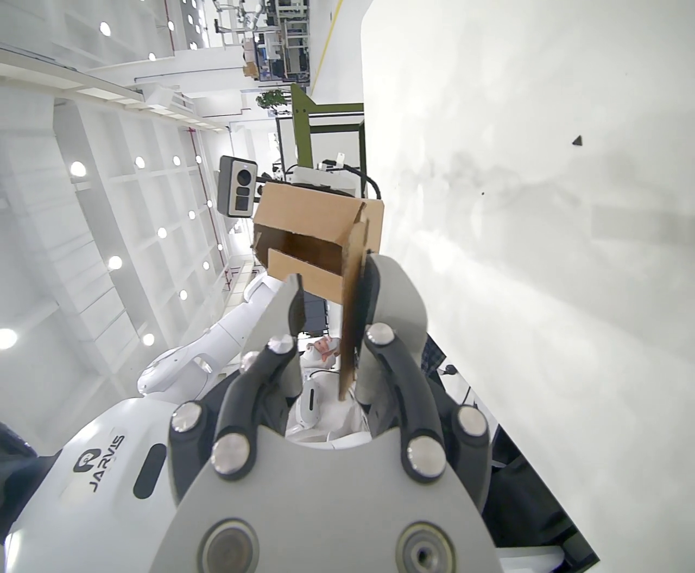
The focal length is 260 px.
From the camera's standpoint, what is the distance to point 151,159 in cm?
492.0

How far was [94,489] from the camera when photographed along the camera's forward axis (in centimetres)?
25.7

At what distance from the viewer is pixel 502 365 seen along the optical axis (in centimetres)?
29.2

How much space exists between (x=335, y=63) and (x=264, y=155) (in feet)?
11.664

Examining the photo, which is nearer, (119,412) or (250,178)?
(250,178)

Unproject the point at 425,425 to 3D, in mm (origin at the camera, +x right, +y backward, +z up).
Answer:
(20, -61, -37)

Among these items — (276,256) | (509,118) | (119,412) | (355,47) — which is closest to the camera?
(276,256)

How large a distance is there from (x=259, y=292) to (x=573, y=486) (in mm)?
551

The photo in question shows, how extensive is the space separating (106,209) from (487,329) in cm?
541.8

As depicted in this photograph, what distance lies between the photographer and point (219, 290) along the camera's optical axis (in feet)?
21.013

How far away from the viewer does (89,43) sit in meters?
3.343

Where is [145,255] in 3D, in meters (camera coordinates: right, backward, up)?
(-3.541, -4.506, 0.291)

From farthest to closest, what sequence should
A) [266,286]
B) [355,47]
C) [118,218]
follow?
[118,218]
[355,47]
[266,286]

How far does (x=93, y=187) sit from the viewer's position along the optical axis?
3.789m

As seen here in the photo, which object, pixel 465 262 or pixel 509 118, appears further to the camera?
pixel 465 262

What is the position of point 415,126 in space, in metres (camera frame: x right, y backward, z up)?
(0.115, -0.401, 0.229)

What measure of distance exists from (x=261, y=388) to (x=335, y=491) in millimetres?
31

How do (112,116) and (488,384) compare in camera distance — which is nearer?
(488,384)

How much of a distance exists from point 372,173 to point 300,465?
0.660m

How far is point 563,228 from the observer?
0.195m

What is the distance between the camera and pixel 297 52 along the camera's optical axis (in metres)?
4.376

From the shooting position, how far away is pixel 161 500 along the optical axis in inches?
11.14

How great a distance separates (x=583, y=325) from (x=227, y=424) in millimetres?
251
